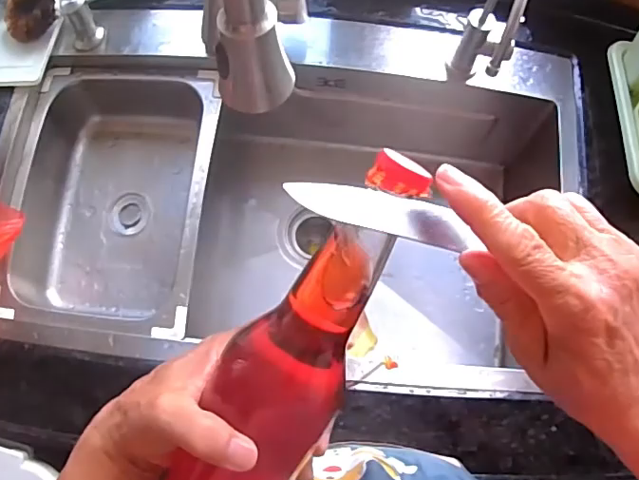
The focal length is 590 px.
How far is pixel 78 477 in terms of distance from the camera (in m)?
0.331

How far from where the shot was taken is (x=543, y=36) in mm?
745

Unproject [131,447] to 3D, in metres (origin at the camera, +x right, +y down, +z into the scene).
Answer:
(-0.115, 0.120, 0.320)

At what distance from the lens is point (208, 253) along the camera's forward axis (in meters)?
0.960

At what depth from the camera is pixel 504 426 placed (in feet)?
1.932

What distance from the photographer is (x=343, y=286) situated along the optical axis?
28.0cm

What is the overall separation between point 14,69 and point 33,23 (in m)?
0.065

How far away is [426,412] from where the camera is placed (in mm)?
598

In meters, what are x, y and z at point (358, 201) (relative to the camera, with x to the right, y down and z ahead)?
(0.017, -0.017, 0.255)

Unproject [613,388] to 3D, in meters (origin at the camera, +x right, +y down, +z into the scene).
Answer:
(0.140, 0.070, 0.248)

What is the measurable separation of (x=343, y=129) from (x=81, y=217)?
41.0 cm

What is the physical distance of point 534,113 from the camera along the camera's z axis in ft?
2.419

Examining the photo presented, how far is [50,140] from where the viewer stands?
0.798 metres

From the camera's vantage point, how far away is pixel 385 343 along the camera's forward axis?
0.850 metres
